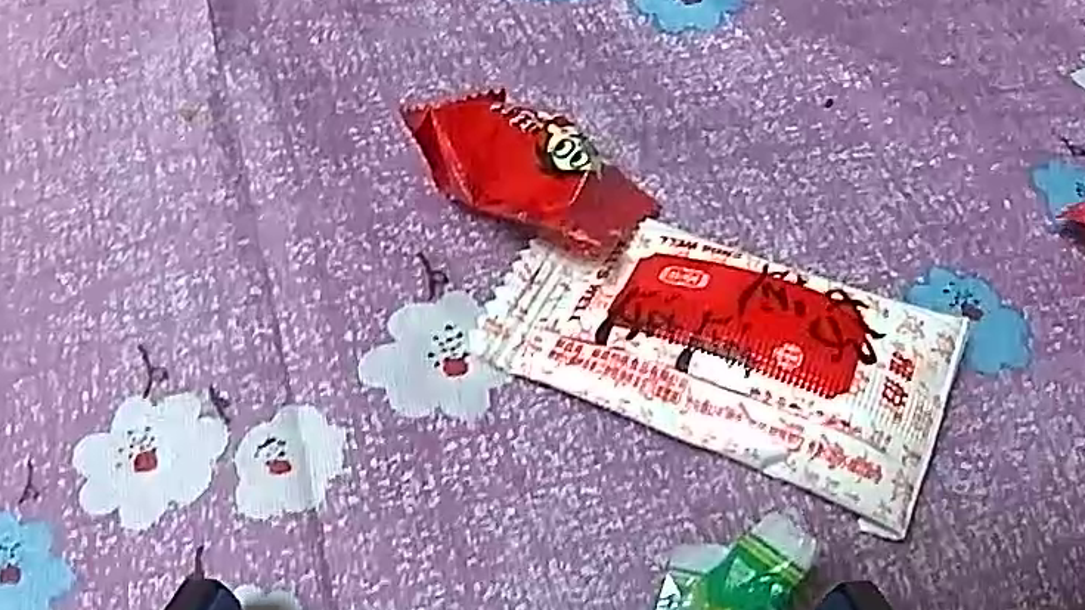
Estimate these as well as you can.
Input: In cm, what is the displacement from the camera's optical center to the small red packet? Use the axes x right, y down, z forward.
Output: (0.0, -2.9, 14.5)
